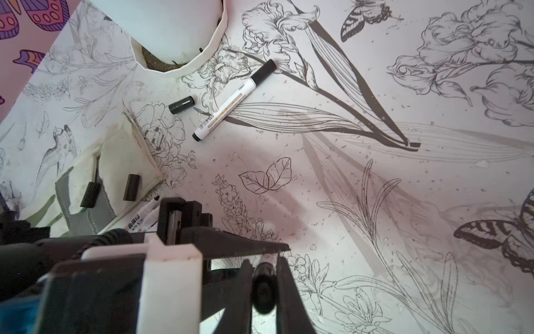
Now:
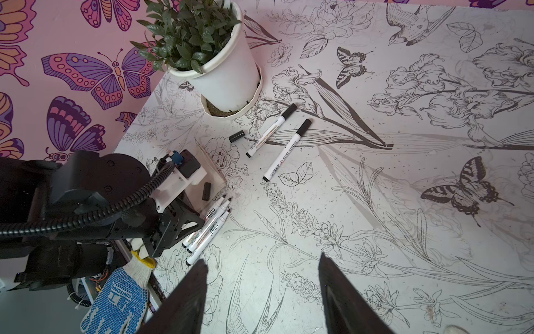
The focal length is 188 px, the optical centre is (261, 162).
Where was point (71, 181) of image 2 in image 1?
moved
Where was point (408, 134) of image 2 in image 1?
[447, 130]
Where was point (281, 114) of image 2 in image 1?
[251, 76]
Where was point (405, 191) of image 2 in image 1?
[430, 222]
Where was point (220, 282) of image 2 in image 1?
hidden
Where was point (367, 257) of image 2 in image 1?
[360, 318]
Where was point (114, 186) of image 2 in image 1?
out of view
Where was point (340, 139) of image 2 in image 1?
[338, 127]
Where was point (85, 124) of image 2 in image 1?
out of view
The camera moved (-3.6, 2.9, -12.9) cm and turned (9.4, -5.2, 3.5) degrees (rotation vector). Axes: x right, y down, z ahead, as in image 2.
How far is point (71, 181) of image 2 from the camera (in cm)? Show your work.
Same point in image 1: it moved, so can't triangulate
Depth by eye ≈ 16.3 cm
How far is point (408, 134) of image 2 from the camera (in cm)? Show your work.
Same point in image 1: (447, 130)
Lens distortion: small
Without the rotation = (447, 130) rotated by (-9.4, 5.2, -3.5) degrees = (478, 147)
Disparity in x = 478 − 408 = 70 px
Pixels from centre = 478 − 261 = 217 px
Depth = (focal length × move right − pixels from centre × move ahead) / disparity = (188 × (-3.6) − 217 × (-12.9)) / 70 = (-676.8 − (-2799.3)) / 70 = 2122.5 / 70 = 30.3 cm
